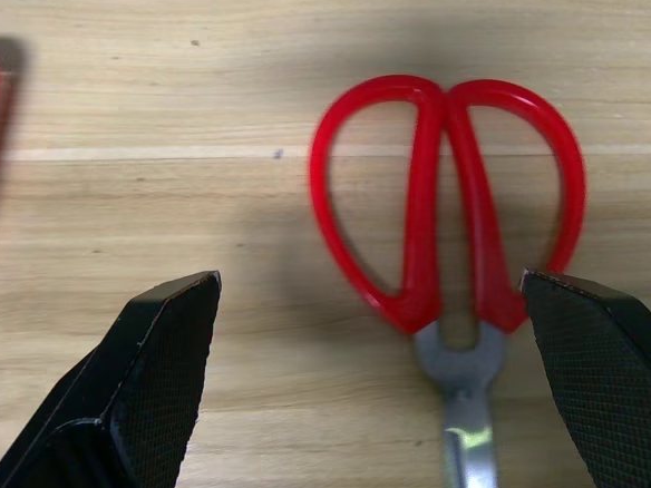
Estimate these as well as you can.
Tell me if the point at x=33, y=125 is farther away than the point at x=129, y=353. yes
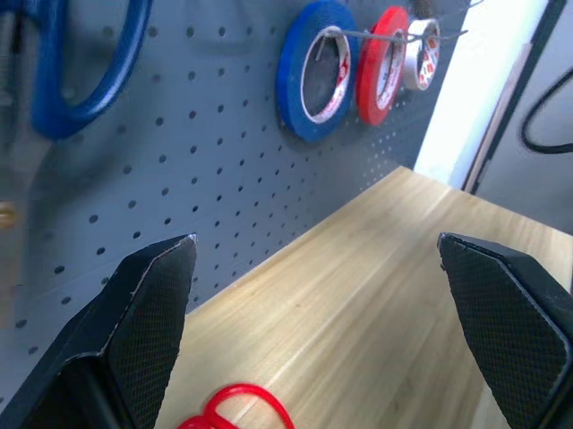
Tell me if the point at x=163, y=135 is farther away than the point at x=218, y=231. no
